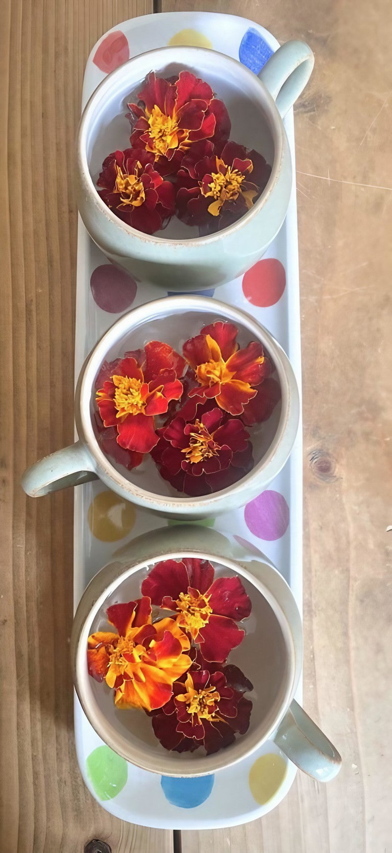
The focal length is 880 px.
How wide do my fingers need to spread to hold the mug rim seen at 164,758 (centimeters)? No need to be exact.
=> 9 centimeters
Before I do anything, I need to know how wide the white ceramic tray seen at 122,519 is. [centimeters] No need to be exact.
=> 10 centimeters
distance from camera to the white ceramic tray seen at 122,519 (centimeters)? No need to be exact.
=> 43 centimeters
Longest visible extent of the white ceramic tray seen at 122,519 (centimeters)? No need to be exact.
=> 39 centimeters
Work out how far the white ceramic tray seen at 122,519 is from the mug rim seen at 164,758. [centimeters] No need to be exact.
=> 11 centimeters
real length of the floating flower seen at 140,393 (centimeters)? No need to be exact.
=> 5 centimeters
